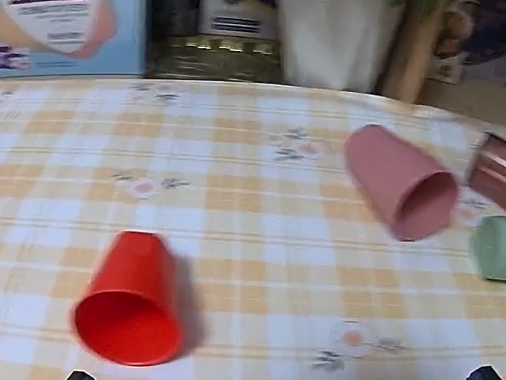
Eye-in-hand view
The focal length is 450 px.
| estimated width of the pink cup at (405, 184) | 2.6 in |
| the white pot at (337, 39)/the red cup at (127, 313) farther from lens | the white pot |
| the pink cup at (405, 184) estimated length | 4.8 in |
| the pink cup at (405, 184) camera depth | 13.8 in |
